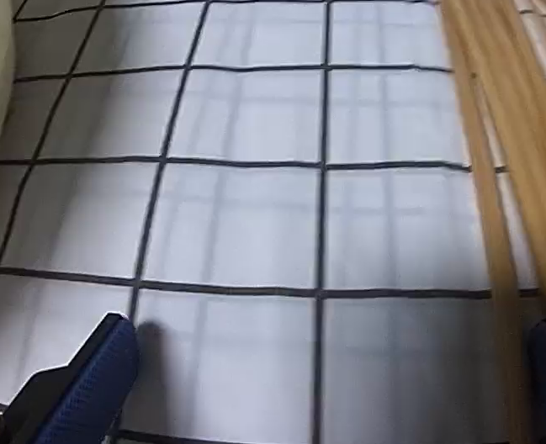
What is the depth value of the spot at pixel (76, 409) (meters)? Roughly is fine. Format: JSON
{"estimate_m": 0.09}
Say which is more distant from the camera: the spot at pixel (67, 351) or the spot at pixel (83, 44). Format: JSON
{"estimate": "spot at pixel (83, 44)"}
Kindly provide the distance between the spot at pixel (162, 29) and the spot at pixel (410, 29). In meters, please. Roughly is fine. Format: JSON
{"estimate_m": 0.09}
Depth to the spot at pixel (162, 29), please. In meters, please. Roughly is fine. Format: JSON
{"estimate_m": 0.18}
